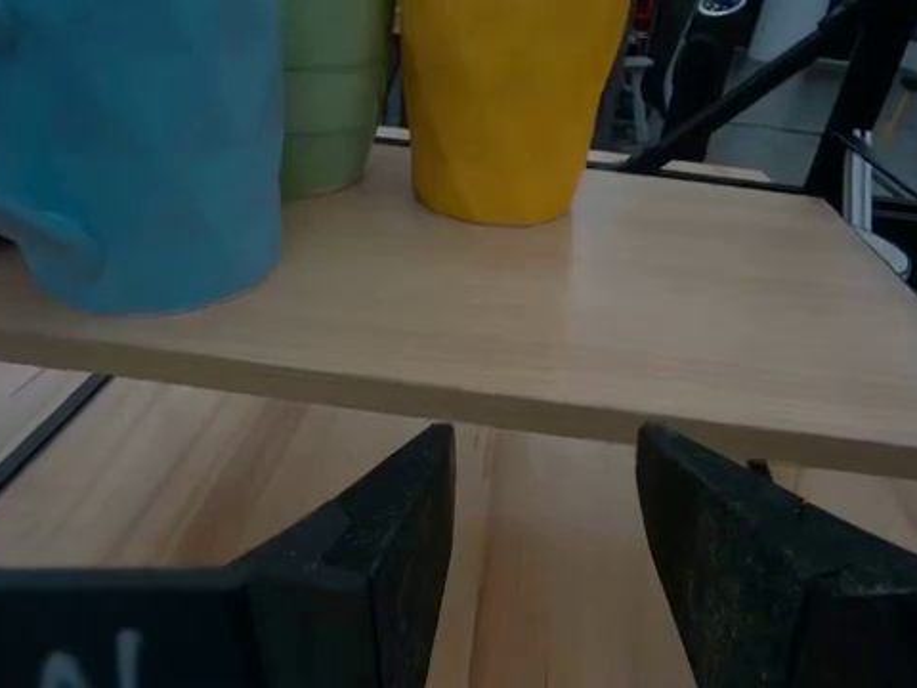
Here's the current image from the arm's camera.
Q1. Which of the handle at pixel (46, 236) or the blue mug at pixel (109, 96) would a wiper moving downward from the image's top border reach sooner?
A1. the blue mug

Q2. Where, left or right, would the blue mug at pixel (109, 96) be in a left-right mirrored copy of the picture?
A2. right

